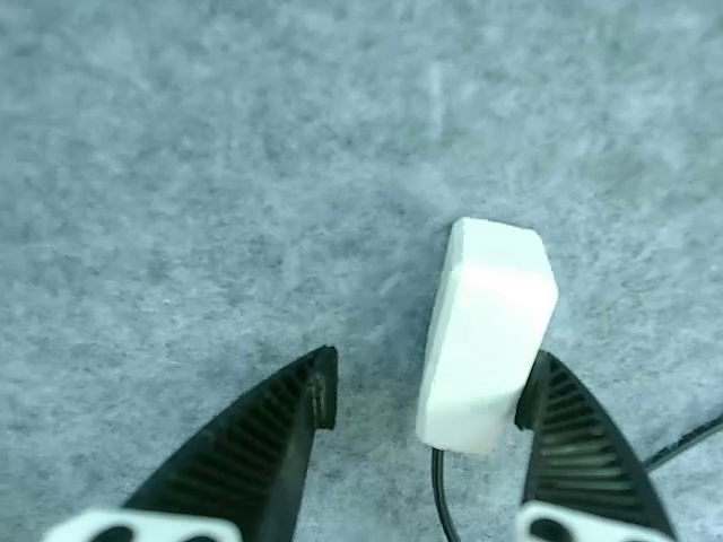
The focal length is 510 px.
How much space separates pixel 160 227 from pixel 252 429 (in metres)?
0.048

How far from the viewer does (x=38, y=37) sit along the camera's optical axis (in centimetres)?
9.1

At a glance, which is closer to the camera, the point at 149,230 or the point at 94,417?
the point at 149,230

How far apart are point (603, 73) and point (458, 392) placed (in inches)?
2.94

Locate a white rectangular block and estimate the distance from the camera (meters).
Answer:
(491,328), 0.111 meters

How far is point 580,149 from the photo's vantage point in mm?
106

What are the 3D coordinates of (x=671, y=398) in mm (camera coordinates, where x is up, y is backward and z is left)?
(-36, -145, -84)

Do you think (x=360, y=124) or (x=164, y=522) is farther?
(x=360, y=124)

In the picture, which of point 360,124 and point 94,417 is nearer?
point 360,124

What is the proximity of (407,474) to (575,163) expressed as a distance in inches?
4.13

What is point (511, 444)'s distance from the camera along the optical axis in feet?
0.502

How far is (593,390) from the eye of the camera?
143 mm

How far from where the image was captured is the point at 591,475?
8.4 centimetres

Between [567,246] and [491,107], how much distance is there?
3.8cm

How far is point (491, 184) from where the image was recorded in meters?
0.110

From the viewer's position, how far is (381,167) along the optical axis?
0.107 meters

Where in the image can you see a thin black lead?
[442,498]

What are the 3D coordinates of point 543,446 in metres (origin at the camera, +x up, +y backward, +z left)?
(-0.031, -0.091, -0.030)

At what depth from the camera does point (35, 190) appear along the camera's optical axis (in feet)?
0.347
